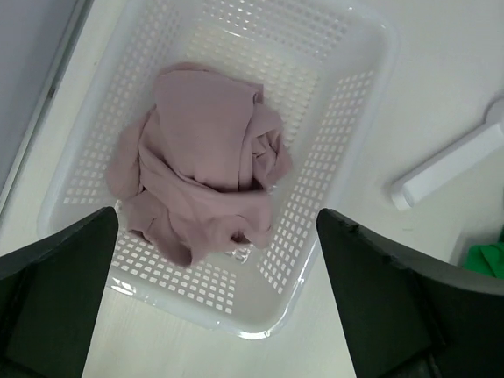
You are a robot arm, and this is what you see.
the brown garment at (193, 167), width about 6.7 in
Which is the more faraway one, the brown garment at (193, 167) or the white basket at (265, 23)? the white basket
